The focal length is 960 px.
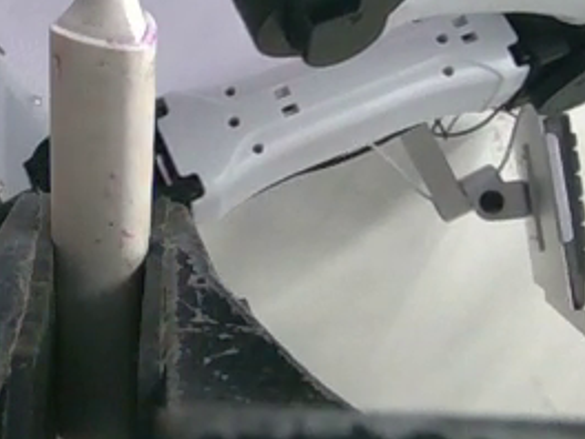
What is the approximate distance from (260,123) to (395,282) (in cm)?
93.5

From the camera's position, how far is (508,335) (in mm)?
1600

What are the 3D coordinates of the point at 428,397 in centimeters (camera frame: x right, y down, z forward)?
(21.6, 28.9, 167.3)

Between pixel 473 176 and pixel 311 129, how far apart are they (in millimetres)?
483

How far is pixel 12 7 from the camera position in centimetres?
74.0

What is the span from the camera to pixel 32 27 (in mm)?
758

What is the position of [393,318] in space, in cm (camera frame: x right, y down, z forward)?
(14.2, 14.1, 147.8)

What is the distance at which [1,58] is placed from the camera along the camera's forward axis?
761 mm

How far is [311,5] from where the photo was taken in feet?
1.017

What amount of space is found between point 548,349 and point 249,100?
1263 millimetres

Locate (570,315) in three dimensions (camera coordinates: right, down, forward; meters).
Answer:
(0.206, 0.070, 0.773)

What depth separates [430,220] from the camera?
1.334 m

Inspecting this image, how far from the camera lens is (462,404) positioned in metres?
1.720

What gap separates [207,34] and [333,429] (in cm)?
78.8

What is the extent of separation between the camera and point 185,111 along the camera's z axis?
494 mm

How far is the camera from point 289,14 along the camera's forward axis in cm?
31.7

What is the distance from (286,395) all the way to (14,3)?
719 mm
